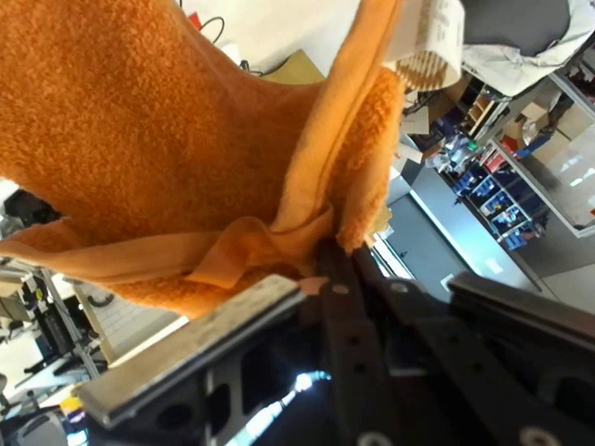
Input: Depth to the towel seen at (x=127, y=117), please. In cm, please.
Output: roughly 18.4 cm
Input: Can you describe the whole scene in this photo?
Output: An orange, fuzzy cloth with a smooth edge band hangs close to the camera, next to dark metal gripper parts. Behind it is a cluttered indoor workspace, seen at a tilt, with shelves full of assorted items, cardboard boxes and pale surfaces.
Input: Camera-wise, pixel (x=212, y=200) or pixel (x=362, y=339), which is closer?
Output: pixel (x=362, y=339)
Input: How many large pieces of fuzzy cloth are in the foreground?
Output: One
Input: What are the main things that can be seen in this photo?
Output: Orange cloth, gripper parts, shelves, cardboard boxes, a black cable
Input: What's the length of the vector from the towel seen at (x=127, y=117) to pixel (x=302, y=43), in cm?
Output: roughly 252.5 cm
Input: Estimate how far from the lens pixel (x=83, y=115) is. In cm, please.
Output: roughly 17.9 cm
